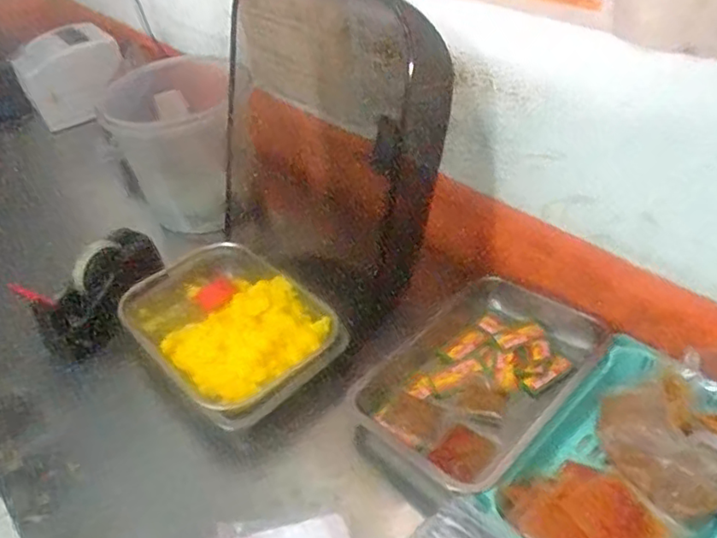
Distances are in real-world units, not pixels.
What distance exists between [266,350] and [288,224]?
329mm

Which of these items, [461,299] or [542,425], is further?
[461,299]

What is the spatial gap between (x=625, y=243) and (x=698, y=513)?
0.923 feet

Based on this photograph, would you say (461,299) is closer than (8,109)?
Yes

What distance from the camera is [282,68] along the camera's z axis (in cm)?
103.3

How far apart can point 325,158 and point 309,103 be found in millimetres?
96

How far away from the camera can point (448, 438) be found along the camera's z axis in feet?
2.41

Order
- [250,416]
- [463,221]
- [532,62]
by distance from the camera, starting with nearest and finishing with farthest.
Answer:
[532,62] → [250,416] → [463,221]

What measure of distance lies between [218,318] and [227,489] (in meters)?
0.22

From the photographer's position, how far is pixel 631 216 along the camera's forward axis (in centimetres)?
68.3

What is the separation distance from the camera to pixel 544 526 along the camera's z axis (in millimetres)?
631

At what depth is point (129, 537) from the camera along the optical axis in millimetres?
690

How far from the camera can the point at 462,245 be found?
2.860 feet

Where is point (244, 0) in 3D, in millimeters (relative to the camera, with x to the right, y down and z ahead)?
(-161, -380, 867)

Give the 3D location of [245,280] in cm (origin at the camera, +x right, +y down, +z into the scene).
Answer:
(-17.1, 1.6, 94.7)

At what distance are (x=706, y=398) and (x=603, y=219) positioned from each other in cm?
21.7

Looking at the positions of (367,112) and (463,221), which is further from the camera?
(367,112)

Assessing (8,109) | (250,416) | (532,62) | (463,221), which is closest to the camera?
(532,62)

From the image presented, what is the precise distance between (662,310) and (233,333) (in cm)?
51.5

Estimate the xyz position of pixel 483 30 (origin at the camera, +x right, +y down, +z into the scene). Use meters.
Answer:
(0.139, -0.267, 0.689)

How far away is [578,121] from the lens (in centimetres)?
66.1

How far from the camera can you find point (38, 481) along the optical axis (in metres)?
0.74

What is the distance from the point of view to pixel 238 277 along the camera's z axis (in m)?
0.95
